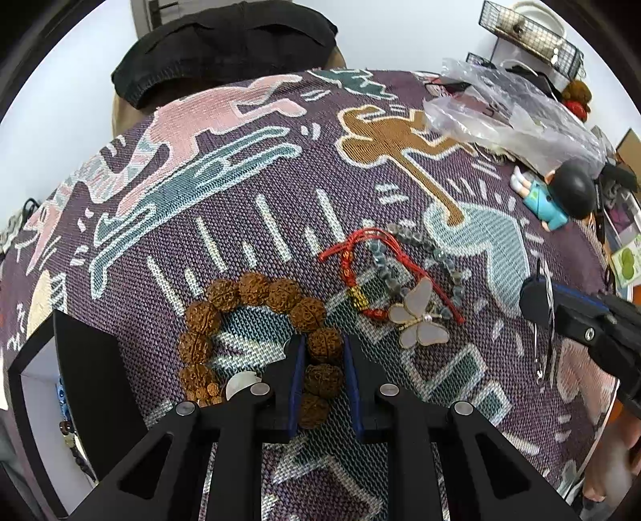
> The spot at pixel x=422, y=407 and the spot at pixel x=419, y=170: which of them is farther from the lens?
spot at pixel x=419, y=170
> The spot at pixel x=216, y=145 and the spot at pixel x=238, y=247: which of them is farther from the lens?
spot at pixel x=216, y=145
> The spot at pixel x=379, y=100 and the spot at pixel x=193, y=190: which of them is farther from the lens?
spot at pixel x=379, y=100
